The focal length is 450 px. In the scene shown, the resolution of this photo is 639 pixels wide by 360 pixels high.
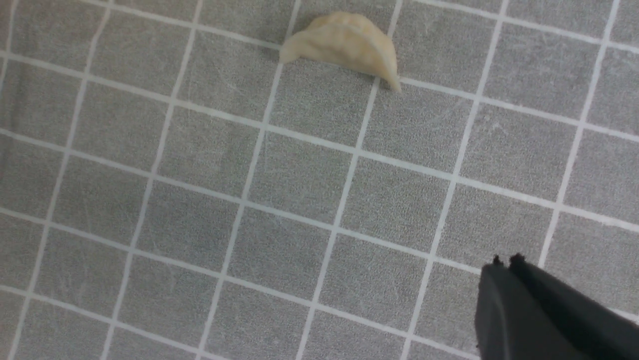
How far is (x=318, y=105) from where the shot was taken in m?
0.226

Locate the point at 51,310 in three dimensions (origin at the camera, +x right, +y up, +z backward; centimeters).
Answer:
(-14.5, -6.4, -23.8)

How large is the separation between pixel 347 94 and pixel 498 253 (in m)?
0.105

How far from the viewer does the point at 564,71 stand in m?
0.214

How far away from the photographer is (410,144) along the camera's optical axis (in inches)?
8.68

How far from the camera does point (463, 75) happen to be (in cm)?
21.9

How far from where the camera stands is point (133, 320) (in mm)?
233

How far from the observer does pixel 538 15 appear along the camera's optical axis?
0.216 metres

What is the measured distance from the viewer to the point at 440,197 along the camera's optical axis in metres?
0.218

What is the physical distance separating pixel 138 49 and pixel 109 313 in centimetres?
13.7

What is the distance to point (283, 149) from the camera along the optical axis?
22.6cm

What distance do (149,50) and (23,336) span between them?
0.537ft

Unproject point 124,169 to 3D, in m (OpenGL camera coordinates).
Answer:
(-0.106, 0.010, -0.235)

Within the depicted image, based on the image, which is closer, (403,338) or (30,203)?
(403,338)

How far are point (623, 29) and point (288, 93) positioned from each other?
0.161 meters

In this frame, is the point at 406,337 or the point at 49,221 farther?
the point at 49,221

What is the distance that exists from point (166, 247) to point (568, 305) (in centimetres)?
19.2

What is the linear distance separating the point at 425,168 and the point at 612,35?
106mm

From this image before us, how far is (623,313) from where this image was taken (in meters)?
0.207

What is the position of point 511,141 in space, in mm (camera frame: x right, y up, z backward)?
(87, 22, -216)

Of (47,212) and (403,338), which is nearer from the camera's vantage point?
(403,338)
